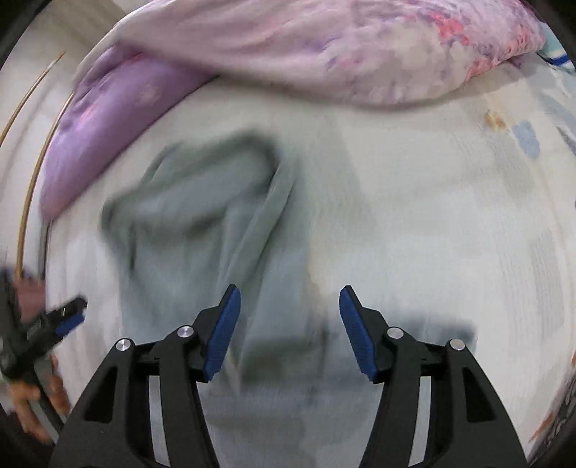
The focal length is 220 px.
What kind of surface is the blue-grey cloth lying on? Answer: A pale, whitish surface
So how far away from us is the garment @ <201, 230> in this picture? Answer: 23.5cm
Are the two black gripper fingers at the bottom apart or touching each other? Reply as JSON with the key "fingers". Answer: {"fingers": "apart"}
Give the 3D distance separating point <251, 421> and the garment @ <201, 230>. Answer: 22.5cm
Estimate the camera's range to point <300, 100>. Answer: 23.5cm
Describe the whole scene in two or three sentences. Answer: A blue-grey cloth item lies on a pale surface, with a bunched pink and purple patterned fabric along the top. Two black gripper fingers reach in from the bottom, and part of another black mechanism shows at the left edge. Much of the picture is blurry.
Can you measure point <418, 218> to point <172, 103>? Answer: 36.7cm
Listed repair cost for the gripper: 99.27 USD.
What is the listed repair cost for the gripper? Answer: The listed repair cost for the gripper is 99.27 USD.
